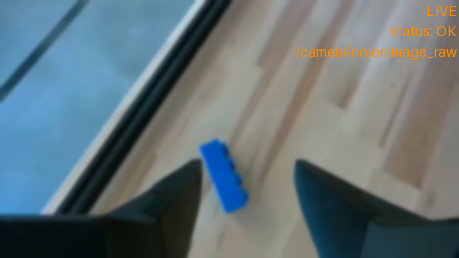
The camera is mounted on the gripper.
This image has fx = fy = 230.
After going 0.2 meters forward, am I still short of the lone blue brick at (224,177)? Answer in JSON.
{"estimate": false}

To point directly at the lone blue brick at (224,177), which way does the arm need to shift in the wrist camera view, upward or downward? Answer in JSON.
{"estimate": "down"}

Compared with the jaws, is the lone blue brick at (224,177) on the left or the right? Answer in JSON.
{"estimate": "left"}

